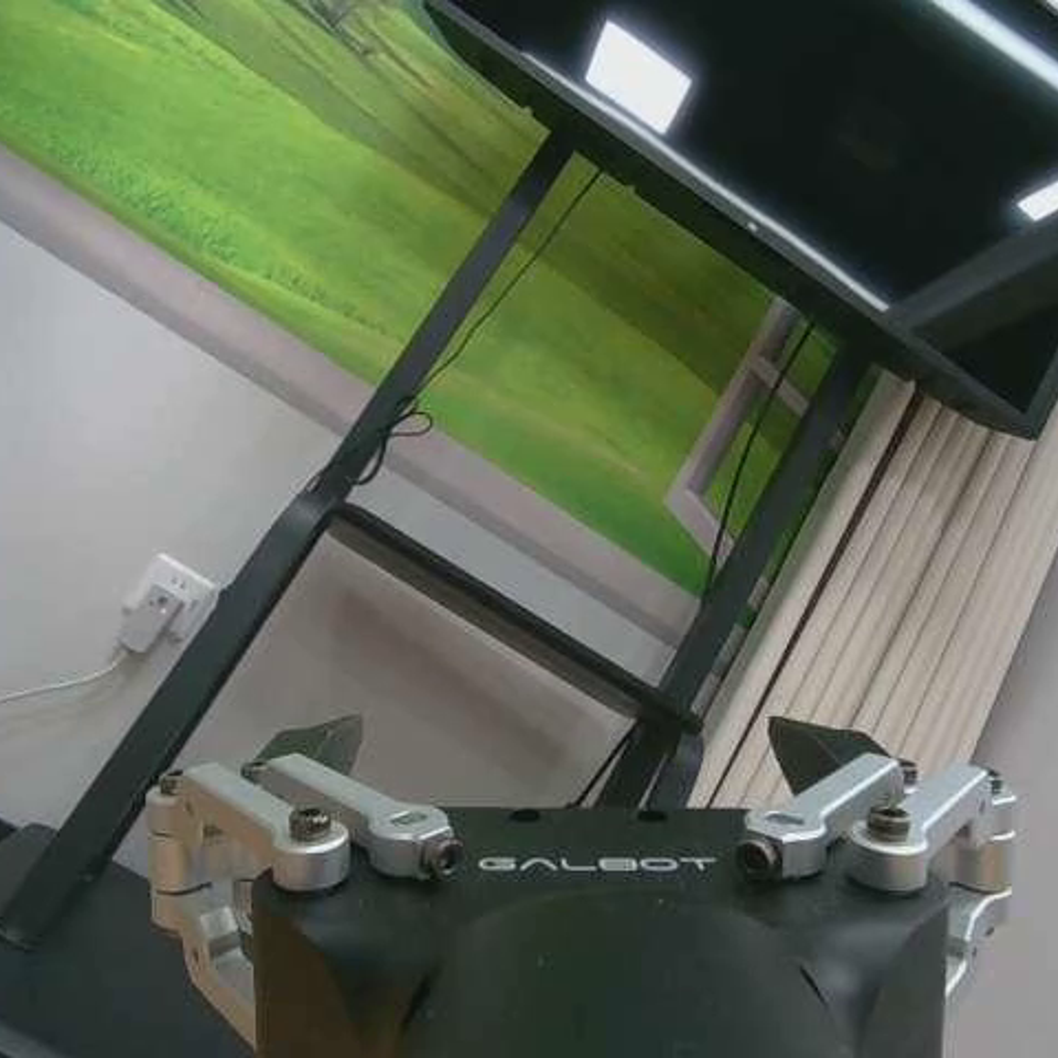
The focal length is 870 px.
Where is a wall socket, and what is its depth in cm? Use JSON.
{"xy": [170, 600], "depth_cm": 108.3}
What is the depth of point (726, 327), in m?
1.338
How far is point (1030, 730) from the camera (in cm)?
119.8
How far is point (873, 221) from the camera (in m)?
1.113
